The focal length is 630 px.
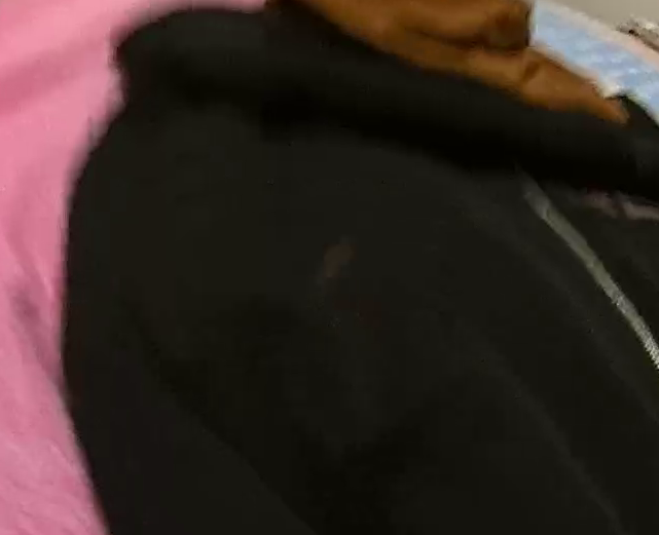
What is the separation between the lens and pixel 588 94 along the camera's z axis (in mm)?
438

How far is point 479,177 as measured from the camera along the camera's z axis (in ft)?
1.123

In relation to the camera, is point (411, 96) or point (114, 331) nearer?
point (114, 331)

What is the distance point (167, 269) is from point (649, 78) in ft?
4.028

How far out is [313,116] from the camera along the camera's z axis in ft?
1.102

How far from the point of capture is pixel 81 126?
11.99 inches

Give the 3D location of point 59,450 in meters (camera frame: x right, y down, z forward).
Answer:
(-0.073, 0.048, 0.153)

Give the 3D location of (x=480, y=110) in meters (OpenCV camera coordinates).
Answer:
(0.089, -0.095, 0.356)

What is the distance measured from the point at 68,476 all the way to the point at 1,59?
33.2 centimetres

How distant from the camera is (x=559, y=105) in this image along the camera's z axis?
0.398 metres

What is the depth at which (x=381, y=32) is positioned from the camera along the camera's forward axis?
14.97 inches

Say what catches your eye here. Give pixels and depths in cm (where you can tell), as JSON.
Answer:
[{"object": "black zip hoodie", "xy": [429, 359]}, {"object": "brown-lined hood", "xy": [439, 21], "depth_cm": 41.3}]

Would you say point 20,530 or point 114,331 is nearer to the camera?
point 20,530

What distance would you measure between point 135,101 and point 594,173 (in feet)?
0.936

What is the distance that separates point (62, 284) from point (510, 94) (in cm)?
29.4

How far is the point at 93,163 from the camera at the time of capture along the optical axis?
26.5 cm

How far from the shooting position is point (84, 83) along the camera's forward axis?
0.346 meters

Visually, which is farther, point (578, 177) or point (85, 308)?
point (578, 177)
